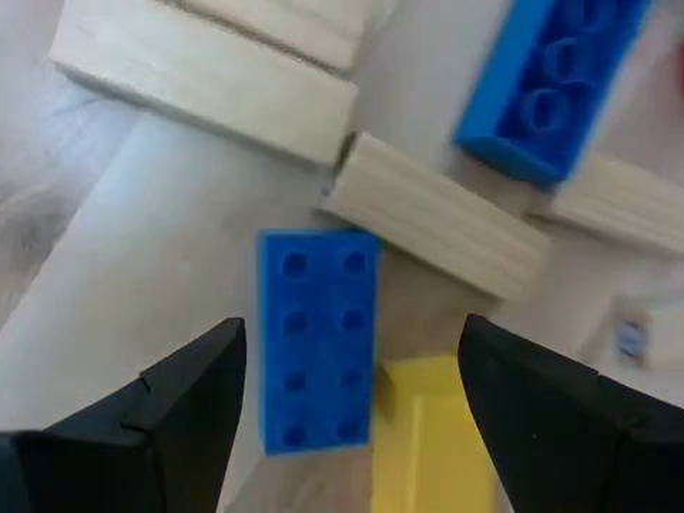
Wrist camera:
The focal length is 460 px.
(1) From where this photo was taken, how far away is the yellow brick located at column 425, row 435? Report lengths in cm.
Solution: The depth is 13.2 centimetres.
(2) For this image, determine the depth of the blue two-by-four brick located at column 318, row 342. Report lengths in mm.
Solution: I'd estimate 128 millimetres.
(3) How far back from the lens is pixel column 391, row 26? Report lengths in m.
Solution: 0.143 metres.
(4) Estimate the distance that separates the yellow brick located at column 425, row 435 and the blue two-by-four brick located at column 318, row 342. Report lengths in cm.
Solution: Looks like 4.0 centimetres.
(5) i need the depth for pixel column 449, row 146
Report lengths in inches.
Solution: About 6.1 inches from the camera.
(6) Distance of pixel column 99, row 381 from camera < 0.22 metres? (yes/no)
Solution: yes
